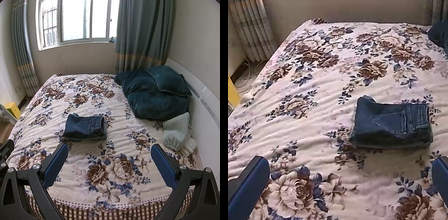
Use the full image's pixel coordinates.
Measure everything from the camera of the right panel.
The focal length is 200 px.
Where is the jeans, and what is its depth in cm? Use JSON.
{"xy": [391, 122], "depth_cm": 70.9}
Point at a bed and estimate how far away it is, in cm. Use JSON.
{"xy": [315, 203], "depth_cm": 60.9}
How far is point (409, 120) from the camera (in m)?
0.692
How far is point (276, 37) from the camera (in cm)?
201.3
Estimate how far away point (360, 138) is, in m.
0.689
